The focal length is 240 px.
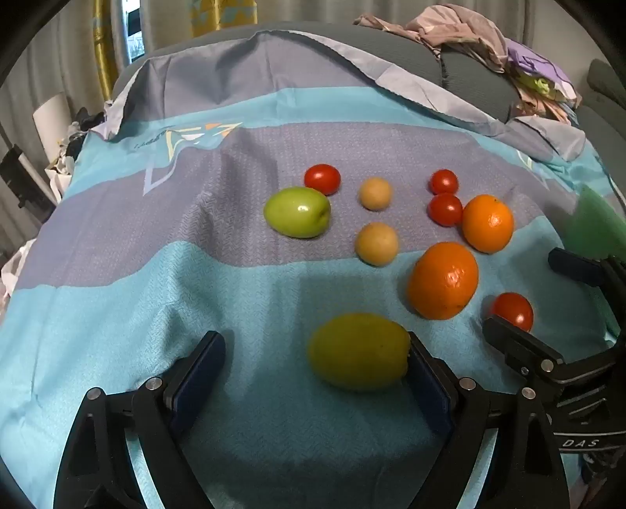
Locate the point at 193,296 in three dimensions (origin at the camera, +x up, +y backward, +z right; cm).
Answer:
(-1.4, -10.8, -5.8)

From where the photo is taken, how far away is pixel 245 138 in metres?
0.206

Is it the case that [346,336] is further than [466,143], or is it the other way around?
[466,143]

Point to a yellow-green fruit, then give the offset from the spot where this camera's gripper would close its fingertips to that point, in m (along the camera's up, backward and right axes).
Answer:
(358, 351), offset (0.003, 0.041, 0.018)

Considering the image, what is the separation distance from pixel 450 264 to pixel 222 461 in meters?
0.137

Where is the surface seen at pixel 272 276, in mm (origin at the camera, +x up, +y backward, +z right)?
(-5, -141, -23)

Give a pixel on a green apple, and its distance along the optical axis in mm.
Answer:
[297, 212], 142 mm

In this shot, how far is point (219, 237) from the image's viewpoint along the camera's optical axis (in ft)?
0.456

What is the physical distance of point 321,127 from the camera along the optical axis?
0.721ft

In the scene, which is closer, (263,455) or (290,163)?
(263,455)

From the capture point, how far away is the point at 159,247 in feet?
0.499

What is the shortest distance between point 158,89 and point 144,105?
4.4 cm

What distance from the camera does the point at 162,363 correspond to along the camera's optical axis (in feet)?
0.262

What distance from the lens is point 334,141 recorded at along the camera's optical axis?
0.713 feet

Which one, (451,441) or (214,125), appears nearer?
(451,441)

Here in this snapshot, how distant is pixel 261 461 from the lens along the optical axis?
76 mm

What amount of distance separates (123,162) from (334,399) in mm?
380

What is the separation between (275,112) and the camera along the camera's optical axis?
1.074 feet

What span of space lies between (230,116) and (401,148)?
28.4 cm
